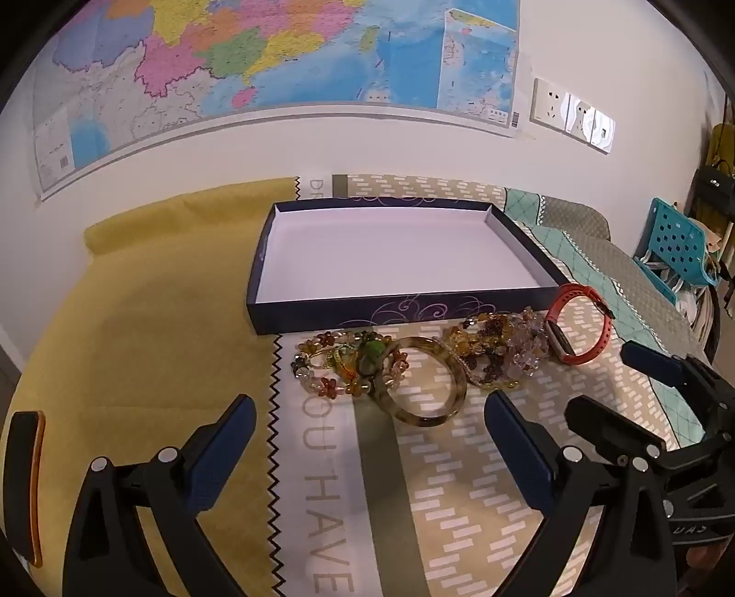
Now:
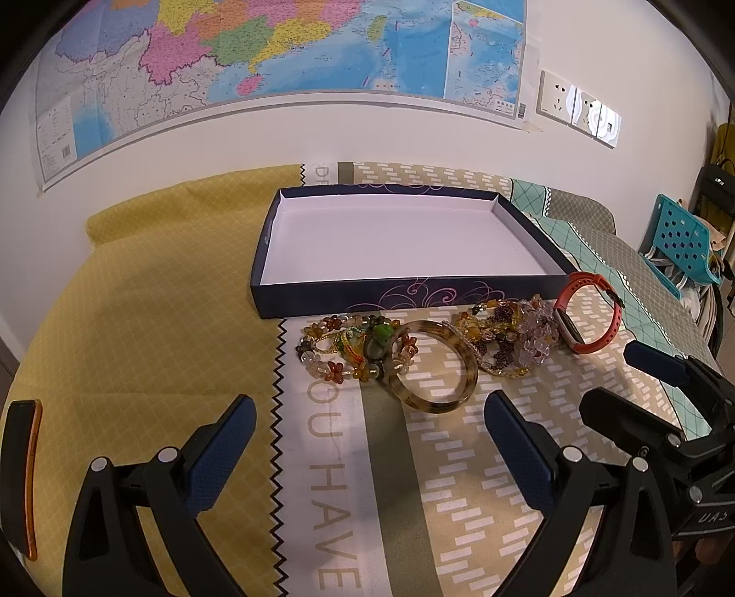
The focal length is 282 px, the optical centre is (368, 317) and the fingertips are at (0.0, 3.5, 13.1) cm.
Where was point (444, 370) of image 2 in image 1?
[434, 384]
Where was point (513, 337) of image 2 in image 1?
[503, 351]
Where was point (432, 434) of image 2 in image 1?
[421, 446]
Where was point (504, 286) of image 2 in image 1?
[494, 299]
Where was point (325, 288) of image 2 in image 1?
[319, 305]
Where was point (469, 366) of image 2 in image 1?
[458, 380]
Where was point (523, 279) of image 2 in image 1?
[514, 292]
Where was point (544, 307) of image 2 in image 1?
[535, 320]
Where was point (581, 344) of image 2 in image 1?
[571, 356]
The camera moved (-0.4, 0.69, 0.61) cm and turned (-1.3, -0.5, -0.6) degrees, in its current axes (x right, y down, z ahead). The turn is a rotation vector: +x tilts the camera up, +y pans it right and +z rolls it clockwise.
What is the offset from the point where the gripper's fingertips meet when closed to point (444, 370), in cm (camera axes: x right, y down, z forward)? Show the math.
Same point in image 1: (434, 384)
Lens distortion: small
With the camera's turn undone = (434, 384) rotated by (1.3, 0.5, 0.6) degrees = (436, 378)
Shift in x = 436 - 444 = -8 px, too small to triangulate
Depth ≈ 17.7 cm
Right of the camera ≈ 5.0 cm
Down from the camera ≈ 3.5 cm
Offset = (right, down, depth) - fingertips = (5.0, 3.5, 17.7) - (0.0, 3.5, 13.1) = (5.0, 0.0, 4.6) cm
If I closed now, would that point be between the fingertips? no
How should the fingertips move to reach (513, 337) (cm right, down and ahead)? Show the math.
Same point in image 1: (503, 351)
Lens distortion: too large to triangulate
Depth ≈ 18.4 cm
Right of the camera ≈ 10.5 cm
Down from the camera ≈ 1.5 cm
Offset = (right, down, depth) - fingertips = (10.5, 1.5, 18.4) - (0.0, 3.5, 13.1) = (10.5, -2.0, 5.3) cm
If I closed now, would that point be between the fingertips? no
